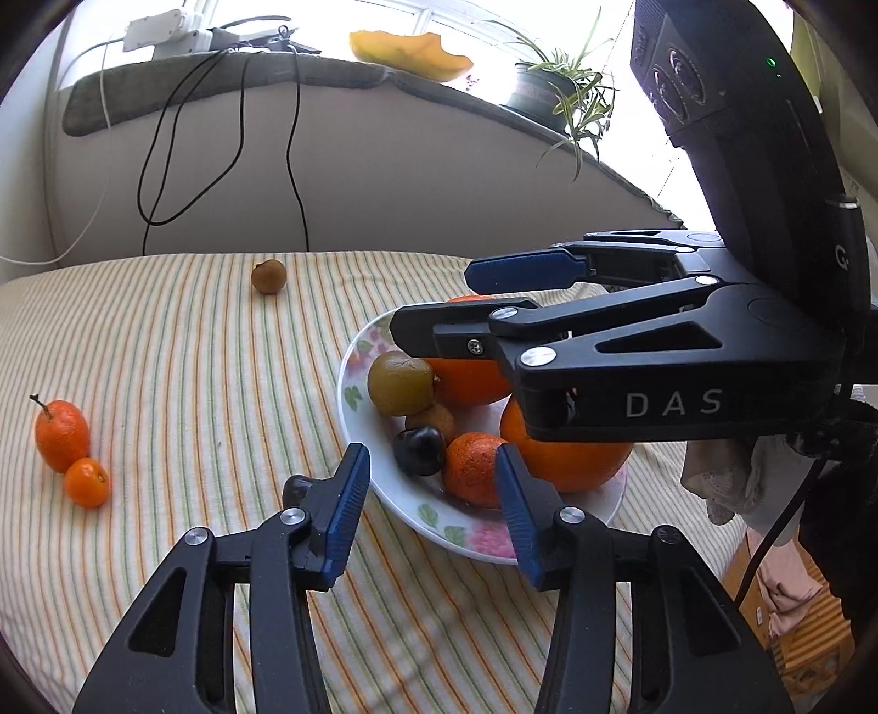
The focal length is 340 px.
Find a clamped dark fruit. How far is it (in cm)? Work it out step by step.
Location: (418, 450)
Opposite edges: (394, 458), (444, 445)
Span in the image = √((444 − 394)² + (458 − 445)²) = 52 px
Actual span ≈ 2.3 cm
Depth = focal length × actual span ÷ span in the image = 340 × 2.3 ÷ 52 = 15.0 cm
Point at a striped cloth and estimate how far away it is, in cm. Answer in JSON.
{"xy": [202, 385], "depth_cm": 15.9}
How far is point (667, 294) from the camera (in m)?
0.07
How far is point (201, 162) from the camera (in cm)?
26.1
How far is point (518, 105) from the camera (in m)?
0.44
